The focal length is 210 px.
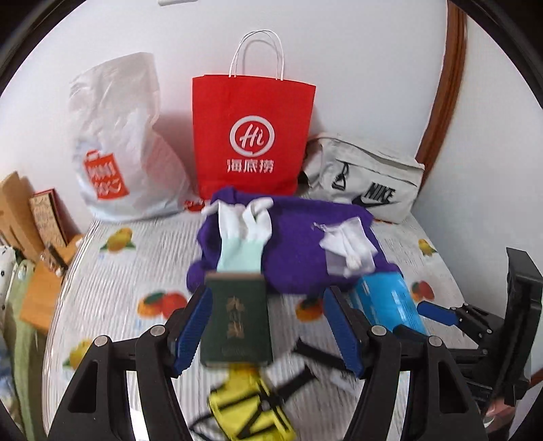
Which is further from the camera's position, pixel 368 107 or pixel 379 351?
pixel 368 107

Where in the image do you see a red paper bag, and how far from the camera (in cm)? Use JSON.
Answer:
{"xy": [251, 135], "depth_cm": 36.3}

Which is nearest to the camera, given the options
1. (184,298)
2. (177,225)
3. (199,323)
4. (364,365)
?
(364,365)

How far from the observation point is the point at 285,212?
0.449 m

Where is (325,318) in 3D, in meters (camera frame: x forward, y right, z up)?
(0.298, 0.089, -0.129)

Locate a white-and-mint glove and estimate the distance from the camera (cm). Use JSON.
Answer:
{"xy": [243, 237], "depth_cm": 33.2}

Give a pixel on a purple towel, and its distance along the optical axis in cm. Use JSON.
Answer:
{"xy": [295, 244], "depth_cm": 39.3}

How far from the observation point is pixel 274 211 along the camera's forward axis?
1.461ft

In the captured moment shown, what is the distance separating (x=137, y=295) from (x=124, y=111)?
289mm

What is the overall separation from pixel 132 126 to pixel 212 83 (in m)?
0.152

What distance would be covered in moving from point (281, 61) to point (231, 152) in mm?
257

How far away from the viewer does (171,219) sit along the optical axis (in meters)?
0.401

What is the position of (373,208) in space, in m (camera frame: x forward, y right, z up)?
(0.463, 0.258, 0.066)

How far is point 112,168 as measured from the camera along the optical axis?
0.259m

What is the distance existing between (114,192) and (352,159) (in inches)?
19.10

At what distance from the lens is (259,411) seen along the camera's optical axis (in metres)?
0.179

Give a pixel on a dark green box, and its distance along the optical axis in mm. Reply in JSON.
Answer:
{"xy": [236, 322], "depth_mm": 217}

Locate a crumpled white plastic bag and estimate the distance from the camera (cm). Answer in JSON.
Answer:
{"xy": [350, 247], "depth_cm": 36.4}

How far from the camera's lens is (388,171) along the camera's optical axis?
43.2 centimetres

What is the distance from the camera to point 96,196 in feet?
0.976

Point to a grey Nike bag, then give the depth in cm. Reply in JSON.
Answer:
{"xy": [367, 179], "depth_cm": 42.7}

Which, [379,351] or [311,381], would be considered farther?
[311,381]

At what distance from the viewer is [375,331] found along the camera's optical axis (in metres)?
0.073
